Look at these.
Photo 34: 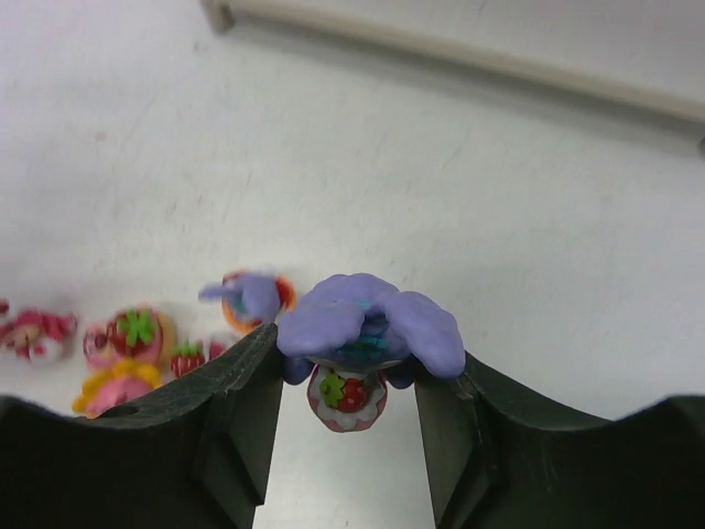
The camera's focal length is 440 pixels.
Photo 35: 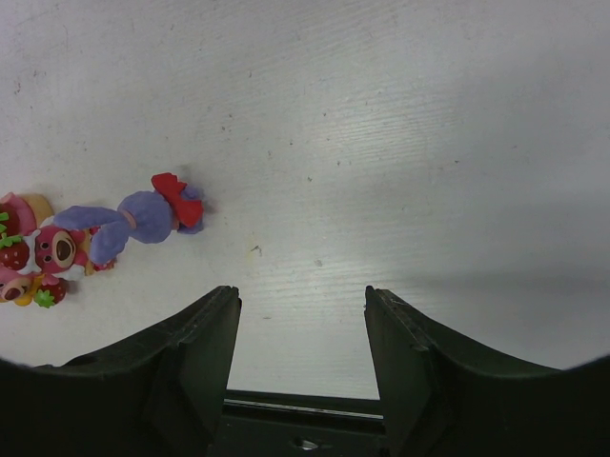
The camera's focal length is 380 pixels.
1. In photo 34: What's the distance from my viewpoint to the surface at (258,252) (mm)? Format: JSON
{"estimate_mm": 357}
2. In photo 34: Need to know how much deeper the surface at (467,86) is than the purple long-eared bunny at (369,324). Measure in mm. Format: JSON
{"estimate_mm": 275}
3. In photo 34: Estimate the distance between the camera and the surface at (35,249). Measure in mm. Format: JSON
{"estimate_mm": 377}
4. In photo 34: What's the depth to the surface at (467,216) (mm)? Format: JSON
{"estimate_mm": 350}
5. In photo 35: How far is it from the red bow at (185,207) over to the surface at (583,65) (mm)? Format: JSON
{"estimate_mm": 234}
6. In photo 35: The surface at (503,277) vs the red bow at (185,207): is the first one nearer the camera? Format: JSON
{"estimate": true}
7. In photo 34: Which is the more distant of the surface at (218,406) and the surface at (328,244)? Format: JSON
{"estimate": "surface at (328,244)"}
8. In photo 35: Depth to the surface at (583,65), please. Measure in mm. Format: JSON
{"estimate_mm": 180}
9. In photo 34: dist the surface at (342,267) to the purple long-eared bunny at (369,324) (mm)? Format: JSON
{"estimate_mm": 236}
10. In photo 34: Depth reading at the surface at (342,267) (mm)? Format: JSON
{"estimate_mm": 347}
